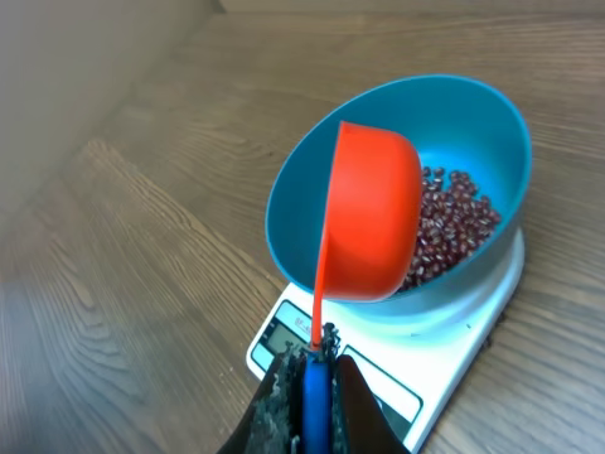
### The spot at (487,102) is less than 60 cm from camera, true?
A. Yes
B. No
A.

### What's the distance to the spot at (343,397) from the camera position?
A. 5 cm
B. 7 cm
B.

### What distance separates the spot at (272,124) from the camera?
A. 27 cm
B. 54 cm
B.

### please estimate depth for the spot at (280,328)
A. 67 cm
B. 8 cm
C. 16 cm
D. 33 cm
D.

### What depth would a depth sensor at the camera report for the spot at (250,58)?
A. 30 cm
B. 69 cm
C. 46 cm
B.

### I'd like to know the distance between the spot at (272,124) and the spot at (280,328).
A. 30 cm
B. 17 cm
A.

### Give the depth of the spot at (155,245) relative to the camera.
A. 109 cm
B. 53 cm
B.

### Checking: how far is the spot at (179,274) from my camera right now?
A. 81 cm
B. 47 cm
C. 27 cm
D. 15 cm
B.

